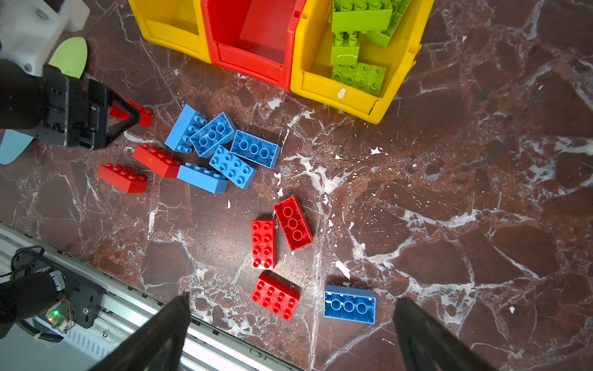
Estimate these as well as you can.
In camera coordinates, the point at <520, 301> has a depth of 0.253 m.
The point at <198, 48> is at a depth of 0.290 m.
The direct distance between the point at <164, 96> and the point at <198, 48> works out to 0.103 m.
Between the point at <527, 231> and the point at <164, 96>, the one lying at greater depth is the point at <164, 96>.
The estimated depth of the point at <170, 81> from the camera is 0.341 m.
